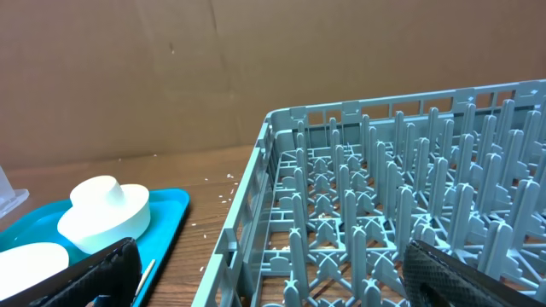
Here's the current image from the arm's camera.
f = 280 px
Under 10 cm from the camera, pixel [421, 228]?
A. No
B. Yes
A
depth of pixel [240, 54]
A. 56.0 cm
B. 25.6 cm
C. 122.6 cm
A
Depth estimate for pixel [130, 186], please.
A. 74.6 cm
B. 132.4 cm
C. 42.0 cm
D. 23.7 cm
C
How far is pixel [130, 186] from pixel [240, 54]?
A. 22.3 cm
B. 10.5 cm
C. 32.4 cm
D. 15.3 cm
C
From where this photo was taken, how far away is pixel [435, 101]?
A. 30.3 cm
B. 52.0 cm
B
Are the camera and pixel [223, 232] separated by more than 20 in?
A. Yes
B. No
B
